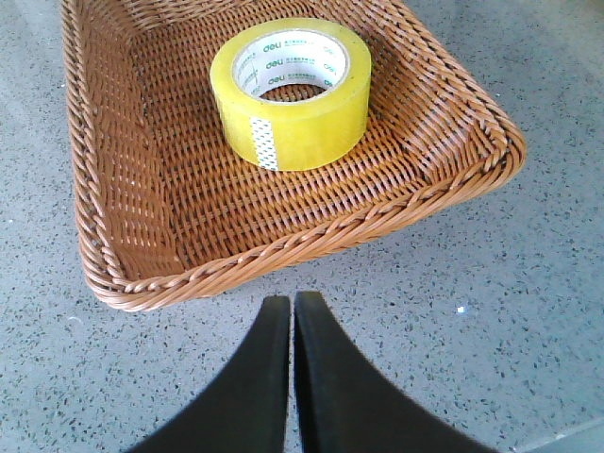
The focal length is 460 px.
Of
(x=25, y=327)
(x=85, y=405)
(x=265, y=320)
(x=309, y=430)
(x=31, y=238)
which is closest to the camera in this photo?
(x=309, y=430)

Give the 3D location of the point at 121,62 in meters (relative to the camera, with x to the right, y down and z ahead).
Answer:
(-0.151, -0.119, 0.388)

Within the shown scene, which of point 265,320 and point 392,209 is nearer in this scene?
point 265,320

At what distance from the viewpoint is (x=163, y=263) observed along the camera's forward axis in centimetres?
26.7

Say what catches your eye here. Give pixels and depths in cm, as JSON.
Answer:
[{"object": "tape", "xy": [290, 91], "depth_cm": 37.5}, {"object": "basket", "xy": [311, 240], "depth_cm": 22.6}]

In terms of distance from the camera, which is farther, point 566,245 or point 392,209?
point 566,245

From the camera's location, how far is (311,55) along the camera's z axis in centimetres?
34.6

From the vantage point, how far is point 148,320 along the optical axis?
0.919 feet

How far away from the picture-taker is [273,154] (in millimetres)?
309

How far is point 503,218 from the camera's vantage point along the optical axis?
11.93 inches

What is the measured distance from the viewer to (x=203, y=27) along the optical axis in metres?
0.428

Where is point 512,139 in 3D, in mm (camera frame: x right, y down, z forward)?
(115, -36, 255)

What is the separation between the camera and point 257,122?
290mm

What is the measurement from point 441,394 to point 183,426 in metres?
0.214

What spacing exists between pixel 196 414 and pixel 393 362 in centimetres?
20.9

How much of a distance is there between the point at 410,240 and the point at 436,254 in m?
0.018

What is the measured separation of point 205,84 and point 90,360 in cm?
22.8

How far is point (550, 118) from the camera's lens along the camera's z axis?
0.350m
